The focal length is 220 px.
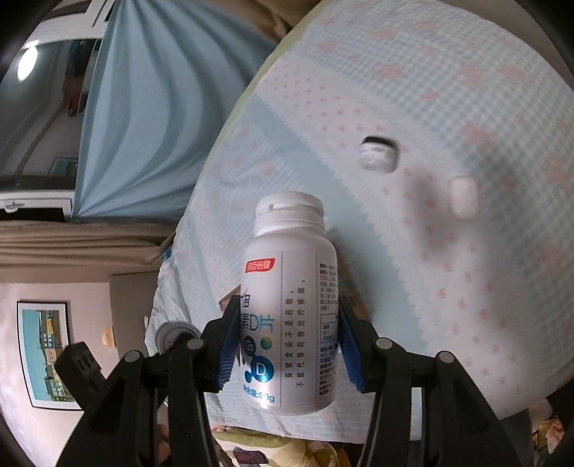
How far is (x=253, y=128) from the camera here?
59.9cm

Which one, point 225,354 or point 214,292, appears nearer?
point 225,354

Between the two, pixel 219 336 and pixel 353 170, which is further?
pixel 353 170

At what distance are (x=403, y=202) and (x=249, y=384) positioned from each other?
1.057ft

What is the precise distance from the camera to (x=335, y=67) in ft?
1.235

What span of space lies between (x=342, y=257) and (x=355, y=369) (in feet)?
1.078

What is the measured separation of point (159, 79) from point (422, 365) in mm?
1017

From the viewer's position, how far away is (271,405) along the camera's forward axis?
80 mm

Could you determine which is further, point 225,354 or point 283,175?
point 283,175

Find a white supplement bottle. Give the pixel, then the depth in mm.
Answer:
(291, 305), 89 mm

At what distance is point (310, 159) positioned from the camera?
1.460ft

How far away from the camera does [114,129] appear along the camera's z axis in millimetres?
647

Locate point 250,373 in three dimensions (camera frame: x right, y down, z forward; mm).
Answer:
(-16, 60, 88)

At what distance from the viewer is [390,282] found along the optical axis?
32.2 cm

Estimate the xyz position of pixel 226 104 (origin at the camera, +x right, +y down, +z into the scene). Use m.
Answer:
(-0.272, -0.620, 0.834)

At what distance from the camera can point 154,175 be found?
3.172ft

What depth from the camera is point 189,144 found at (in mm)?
927

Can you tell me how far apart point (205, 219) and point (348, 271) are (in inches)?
25.93
